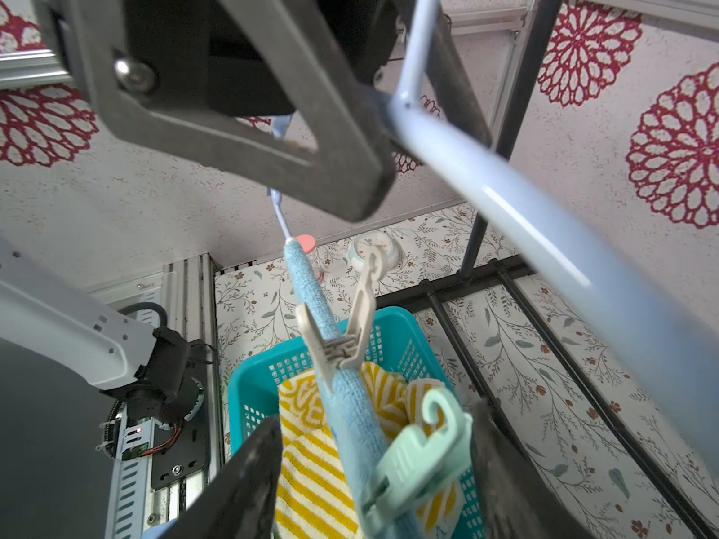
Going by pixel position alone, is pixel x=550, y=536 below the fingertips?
Yes.
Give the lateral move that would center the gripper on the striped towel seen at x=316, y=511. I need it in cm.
7.0 centimetres to the left, approximately.
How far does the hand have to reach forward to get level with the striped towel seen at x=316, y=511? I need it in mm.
Close to 122 millimetres.
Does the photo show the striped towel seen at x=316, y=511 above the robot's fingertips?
No.
